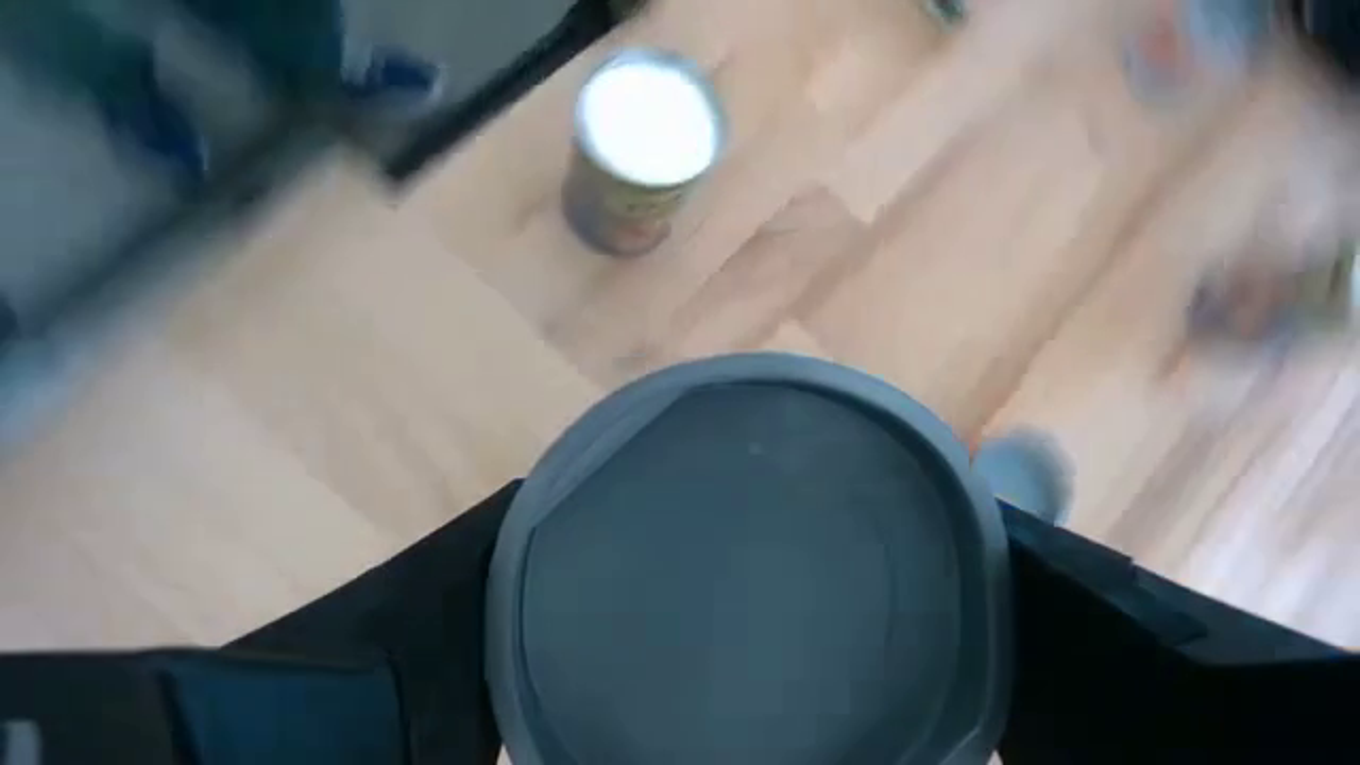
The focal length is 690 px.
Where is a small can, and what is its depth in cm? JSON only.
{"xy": [649, 141], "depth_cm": 30.3}
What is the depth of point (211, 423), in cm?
20.2
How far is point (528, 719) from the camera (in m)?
0.080
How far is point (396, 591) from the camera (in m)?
0.068
